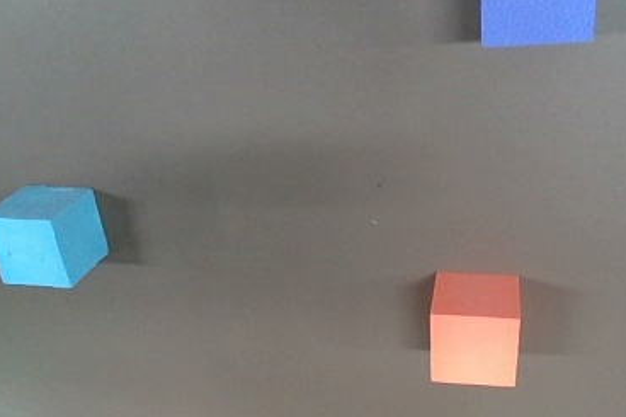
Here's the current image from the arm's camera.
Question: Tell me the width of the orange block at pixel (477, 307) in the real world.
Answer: Something like 0.062 meters.

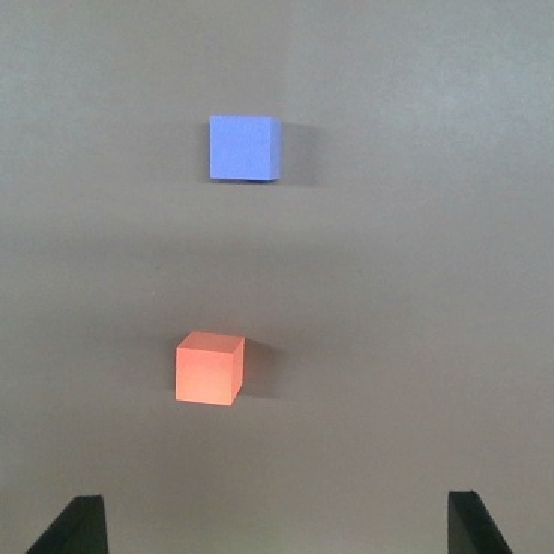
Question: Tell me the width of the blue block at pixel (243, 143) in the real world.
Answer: Something like 0.067 meters.

